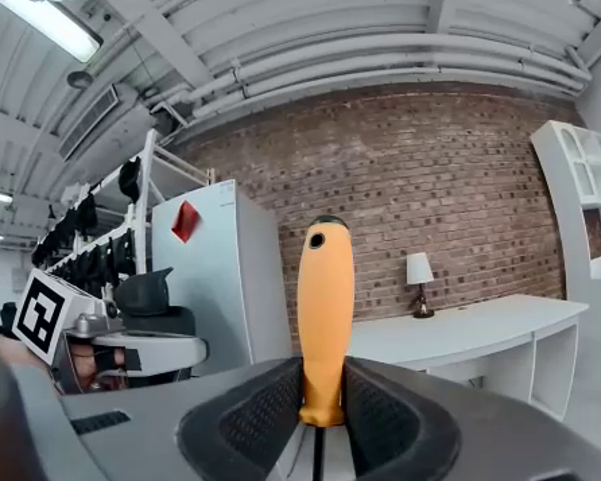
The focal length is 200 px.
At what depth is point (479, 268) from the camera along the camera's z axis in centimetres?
106.7

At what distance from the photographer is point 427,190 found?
48.63 inches

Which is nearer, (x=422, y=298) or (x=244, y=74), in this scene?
(x=422, y=298)

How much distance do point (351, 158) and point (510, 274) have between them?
1.436 meters

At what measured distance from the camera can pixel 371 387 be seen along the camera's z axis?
72 mm

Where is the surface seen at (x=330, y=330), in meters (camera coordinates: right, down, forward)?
(0.015, 0.045, 0.094)

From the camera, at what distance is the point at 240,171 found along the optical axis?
1.642m

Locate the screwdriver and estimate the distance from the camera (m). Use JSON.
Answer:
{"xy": [326, 307], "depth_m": 0.097}

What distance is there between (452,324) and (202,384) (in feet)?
3.858

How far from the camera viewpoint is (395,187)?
129.8 cm

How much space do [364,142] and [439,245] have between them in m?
0.923

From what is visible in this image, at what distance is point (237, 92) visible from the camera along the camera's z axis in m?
1.452

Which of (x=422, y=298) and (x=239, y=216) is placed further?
(x=422, y=298)

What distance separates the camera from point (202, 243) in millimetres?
867

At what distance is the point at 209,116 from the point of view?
5.282ft

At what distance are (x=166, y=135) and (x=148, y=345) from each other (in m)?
2.372

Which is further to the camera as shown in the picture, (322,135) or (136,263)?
(322,135)

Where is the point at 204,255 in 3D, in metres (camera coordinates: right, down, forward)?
(-0.423, 0.060, 0.856)
